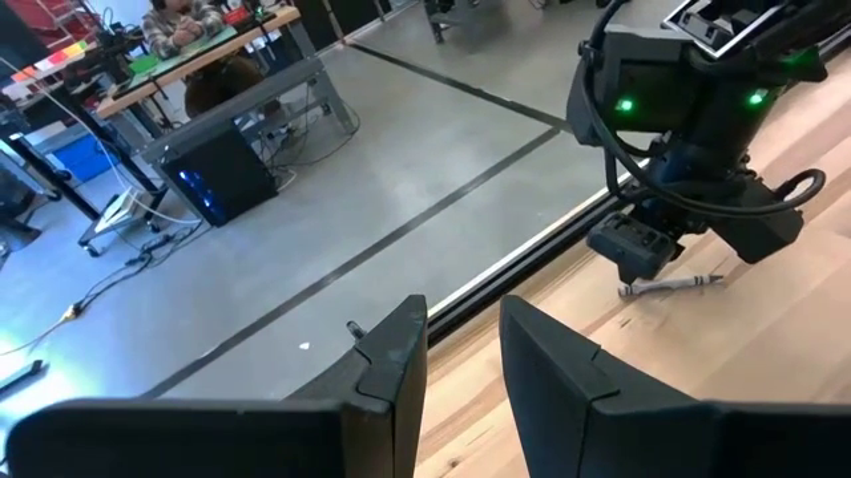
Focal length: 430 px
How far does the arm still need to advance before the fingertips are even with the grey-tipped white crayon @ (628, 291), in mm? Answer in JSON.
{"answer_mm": 283}
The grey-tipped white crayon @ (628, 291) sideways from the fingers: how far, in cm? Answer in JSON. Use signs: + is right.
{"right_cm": 18.5}
